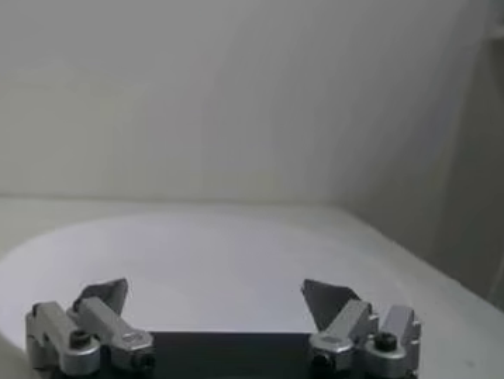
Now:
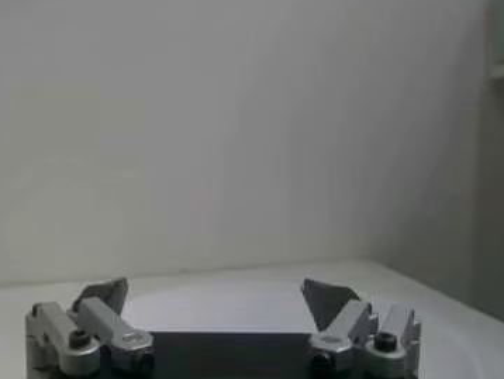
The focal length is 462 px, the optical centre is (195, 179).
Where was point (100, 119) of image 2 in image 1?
[83, 34]
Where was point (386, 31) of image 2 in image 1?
out of view
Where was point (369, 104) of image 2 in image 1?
[362, 51]
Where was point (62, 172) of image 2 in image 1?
[40, 86]
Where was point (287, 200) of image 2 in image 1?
[266, 140]
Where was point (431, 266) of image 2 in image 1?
[397, 219]
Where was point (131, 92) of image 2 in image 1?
[117, 9]
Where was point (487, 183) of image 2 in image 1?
[466, 145]
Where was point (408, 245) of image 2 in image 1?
[379, 197]
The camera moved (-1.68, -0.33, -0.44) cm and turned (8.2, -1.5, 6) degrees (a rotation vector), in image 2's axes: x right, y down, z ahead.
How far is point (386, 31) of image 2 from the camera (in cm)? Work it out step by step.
Same point in image 1: out of view, so can't triangulate
Depth ≈ 70.5 cm
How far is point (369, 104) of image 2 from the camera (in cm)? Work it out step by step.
Same point in image 1: (362, 51)
Lens distortion: small
With the camera's turn undone = (362, 51) rotated by (-8.2, 1.5, -6) degrees = (360, 102)
Disparity in x = 360 - 369 = -9 px, too small to triangulate
Depth ≈ 70.9 cm
